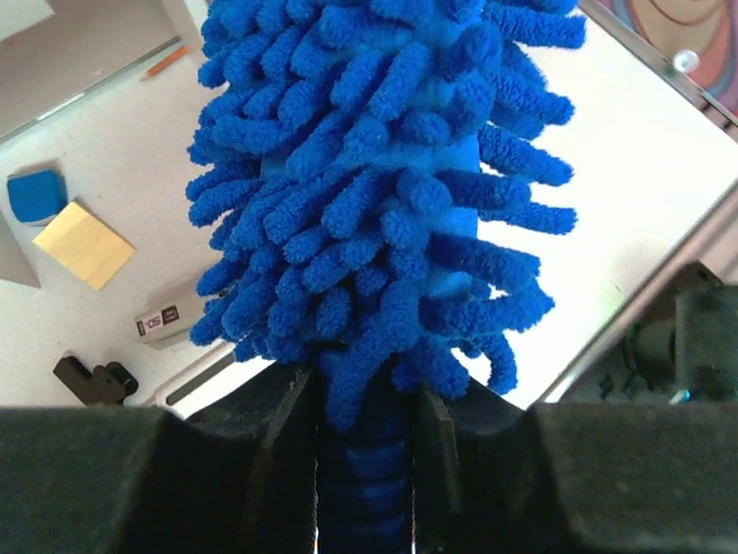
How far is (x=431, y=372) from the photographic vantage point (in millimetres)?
89

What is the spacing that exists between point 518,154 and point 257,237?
5.9 cm

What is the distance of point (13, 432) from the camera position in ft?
0.110

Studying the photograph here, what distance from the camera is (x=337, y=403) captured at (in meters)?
0.095

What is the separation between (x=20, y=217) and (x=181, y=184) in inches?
5.72

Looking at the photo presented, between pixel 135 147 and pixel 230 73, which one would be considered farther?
pixel 135 147

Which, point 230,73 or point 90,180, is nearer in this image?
point 230,73

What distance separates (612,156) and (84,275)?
534 millimetres

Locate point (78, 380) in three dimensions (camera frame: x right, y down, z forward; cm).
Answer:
(-25.6, 9.1, 39.5)

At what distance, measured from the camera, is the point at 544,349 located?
1.388 ft

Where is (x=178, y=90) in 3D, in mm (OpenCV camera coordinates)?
(-197, -191, 463)

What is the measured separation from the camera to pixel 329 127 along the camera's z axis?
0.300 ft

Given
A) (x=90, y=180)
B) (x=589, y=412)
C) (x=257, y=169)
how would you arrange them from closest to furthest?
(x=589, y=412) < (x=257, y=169) < (x=90, y=180)

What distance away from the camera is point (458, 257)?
88 mm

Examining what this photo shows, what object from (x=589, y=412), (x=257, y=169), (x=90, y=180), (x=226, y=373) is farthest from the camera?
(x=90, y=180)

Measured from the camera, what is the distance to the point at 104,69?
451mm

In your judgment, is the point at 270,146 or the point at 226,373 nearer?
the point at 270,146

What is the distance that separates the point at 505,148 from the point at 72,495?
95mm

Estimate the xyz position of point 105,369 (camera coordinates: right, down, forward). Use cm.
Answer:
(-22.9, 8.1, 38.9)

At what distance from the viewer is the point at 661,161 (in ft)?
1.531

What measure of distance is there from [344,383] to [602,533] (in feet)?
0.219

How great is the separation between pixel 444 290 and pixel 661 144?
49.6cm

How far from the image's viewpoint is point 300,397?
3.27 inches
